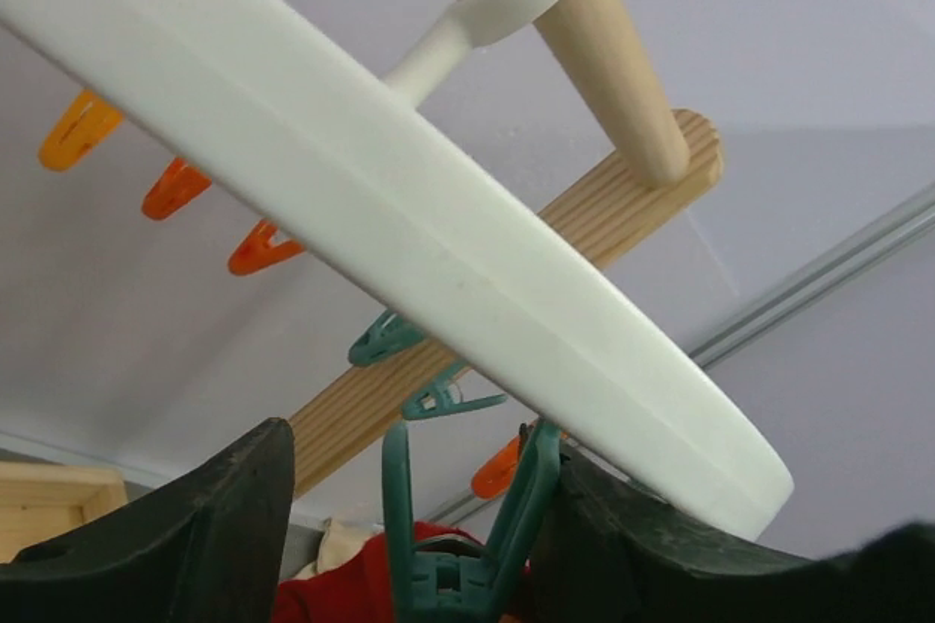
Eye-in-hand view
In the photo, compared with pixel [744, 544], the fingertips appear higher.
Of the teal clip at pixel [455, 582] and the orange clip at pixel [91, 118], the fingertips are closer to the teal clip.
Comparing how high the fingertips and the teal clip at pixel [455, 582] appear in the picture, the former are higher.
